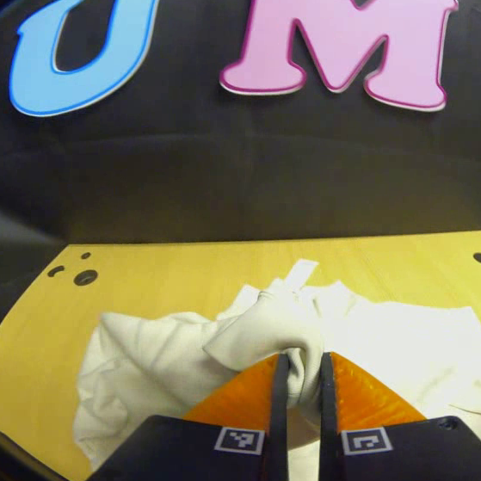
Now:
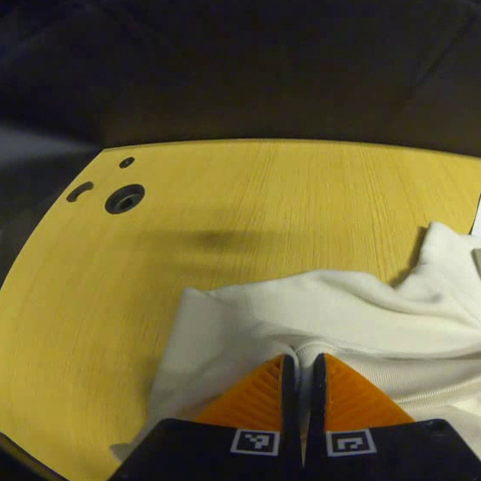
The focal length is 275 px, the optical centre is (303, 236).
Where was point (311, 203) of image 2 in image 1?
[181, 278]
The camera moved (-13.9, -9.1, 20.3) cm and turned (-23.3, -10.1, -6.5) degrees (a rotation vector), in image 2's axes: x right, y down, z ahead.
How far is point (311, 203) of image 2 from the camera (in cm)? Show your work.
In image 1: (181, 278)
Lens distortion: too large to triangulate
Depth by eye ~ 26.9 cm
